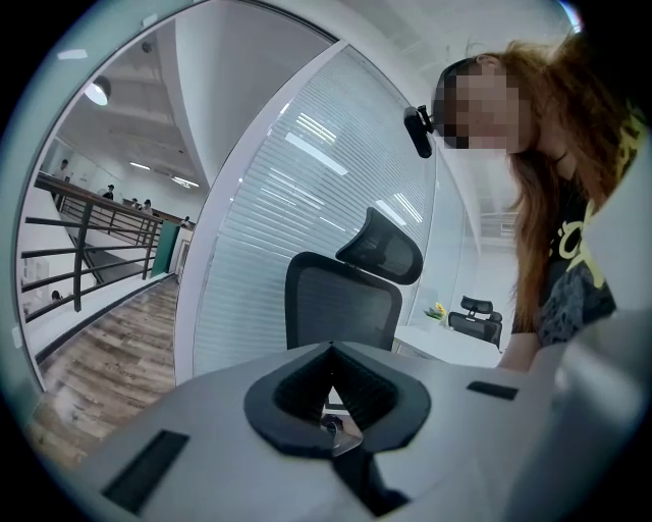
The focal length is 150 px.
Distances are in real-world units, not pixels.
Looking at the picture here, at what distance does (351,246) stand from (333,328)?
0.249m

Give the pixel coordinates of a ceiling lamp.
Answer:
(99, 93)

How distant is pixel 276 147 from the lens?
39.6 cm

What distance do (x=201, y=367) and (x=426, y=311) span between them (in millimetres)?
1189

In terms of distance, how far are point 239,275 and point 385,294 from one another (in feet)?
1.724

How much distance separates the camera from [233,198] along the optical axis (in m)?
0.354

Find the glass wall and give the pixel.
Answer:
[305, 172]

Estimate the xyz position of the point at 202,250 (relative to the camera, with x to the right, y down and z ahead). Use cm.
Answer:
(-30.7, -2.9, 31.3)

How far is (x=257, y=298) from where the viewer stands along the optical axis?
1.386 feet

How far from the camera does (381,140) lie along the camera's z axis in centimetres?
64.4

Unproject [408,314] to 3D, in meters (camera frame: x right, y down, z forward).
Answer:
(0.511, 0.335, 0.891)

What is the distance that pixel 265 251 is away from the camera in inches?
16.70

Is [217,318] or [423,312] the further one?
[423,312]

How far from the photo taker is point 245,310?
40.3cm

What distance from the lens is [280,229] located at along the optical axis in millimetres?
443

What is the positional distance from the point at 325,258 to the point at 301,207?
187 mm

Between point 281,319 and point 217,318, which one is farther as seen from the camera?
point 281,319

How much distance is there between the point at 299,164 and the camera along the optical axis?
445 millimetres

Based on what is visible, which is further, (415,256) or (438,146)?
(438,146)
